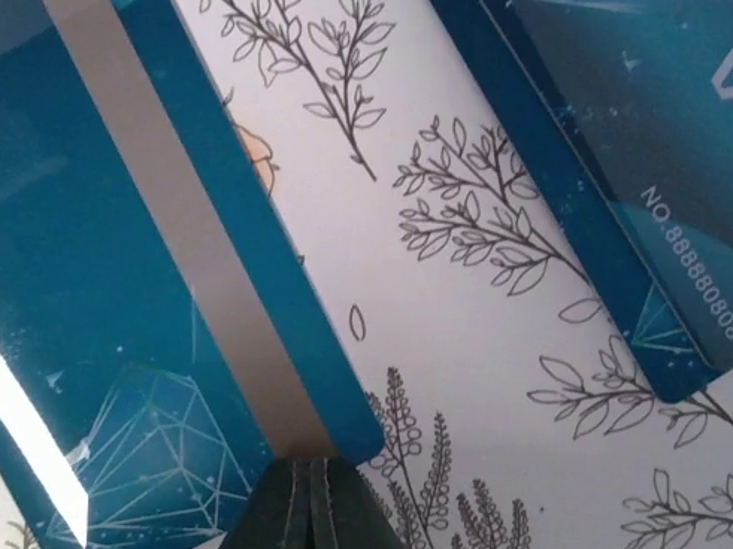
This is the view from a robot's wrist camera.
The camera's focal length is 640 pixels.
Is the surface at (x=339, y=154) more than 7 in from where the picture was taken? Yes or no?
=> No
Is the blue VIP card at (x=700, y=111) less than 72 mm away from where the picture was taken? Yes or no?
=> No
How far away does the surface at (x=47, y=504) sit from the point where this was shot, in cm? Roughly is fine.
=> About 9 cm from the camera.
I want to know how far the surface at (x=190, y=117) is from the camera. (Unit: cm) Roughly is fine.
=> 9 cm or so.
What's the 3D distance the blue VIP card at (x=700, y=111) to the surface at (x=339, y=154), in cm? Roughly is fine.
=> Around 6 cm.
